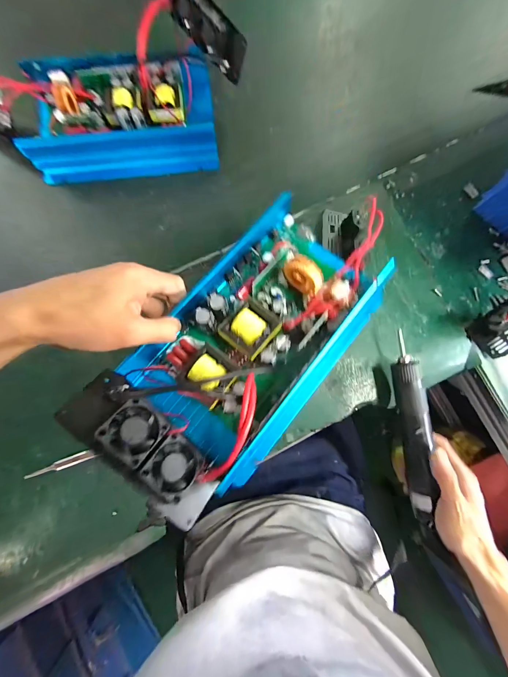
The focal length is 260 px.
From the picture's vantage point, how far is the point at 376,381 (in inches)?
14.32

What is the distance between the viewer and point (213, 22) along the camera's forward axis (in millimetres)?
335

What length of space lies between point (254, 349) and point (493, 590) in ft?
1.143

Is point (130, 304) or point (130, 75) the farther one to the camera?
point (130, 75)

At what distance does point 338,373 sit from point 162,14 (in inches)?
20.92

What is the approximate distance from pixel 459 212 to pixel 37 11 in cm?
121.9

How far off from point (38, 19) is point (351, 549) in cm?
148.9

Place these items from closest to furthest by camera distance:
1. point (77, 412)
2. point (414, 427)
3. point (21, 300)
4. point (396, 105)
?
point (21, 300)
point (77, 412)
point (414, 427)
point (396, 105)

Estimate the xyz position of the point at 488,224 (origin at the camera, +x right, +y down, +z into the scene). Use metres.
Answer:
(0.354, -0.172, 0.393)

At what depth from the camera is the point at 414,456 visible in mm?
330

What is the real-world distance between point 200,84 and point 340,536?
2.389 ft

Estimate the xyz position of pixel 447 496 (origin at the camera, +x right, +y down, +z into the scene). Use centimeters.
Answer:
(21.2, 17.4, 28.8)

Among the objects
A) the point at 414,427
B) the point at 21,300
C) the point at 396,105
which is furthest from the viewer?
the point at 396,105

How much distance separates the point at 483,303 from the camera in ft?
1.252

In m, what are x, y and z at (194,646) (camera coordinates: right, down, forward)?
(-0.053, 0.272, 0.231)

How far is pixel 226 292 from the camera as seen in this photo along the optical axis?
0.953 feet

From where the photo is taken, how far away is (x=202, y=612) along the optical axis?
0.837ft

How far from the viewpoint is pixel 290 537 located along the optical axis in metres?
0.385

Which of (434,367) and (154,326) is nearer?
(154,326)

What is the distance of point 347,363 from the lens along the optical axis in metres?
0.366

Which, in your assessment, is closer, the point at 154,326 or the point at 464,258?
the point at 154,326

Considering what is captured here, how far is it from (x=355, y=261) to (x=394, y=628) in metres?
0.426

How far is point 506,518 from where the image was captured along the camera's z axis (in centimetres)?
77.2
